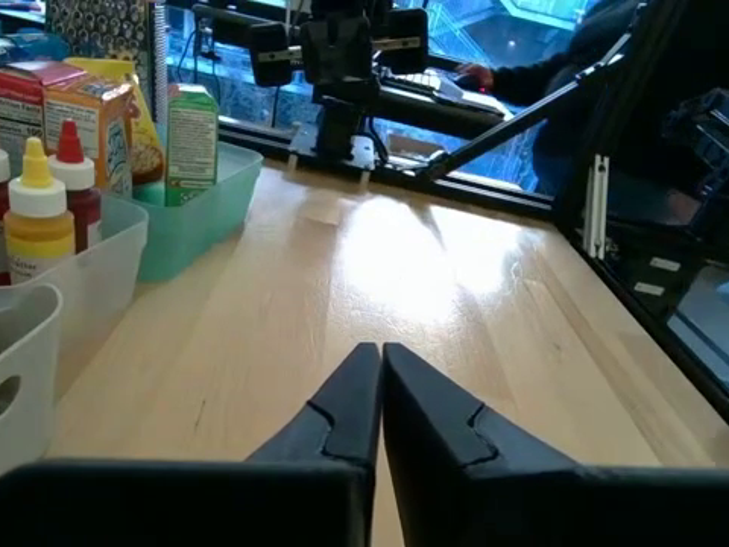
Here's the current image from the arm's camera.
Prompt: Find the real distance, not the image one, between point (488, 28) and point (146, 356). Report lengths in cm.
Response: 344.5cm

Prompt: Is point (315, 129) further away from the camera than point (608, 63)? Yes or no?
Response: yes

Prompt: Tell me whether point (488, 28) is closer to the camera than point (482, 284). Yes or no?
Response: no

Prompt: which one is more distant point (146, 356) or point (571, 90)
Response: point (571, 90)

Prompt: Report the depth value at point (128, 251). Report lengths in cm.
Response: 30.9cm

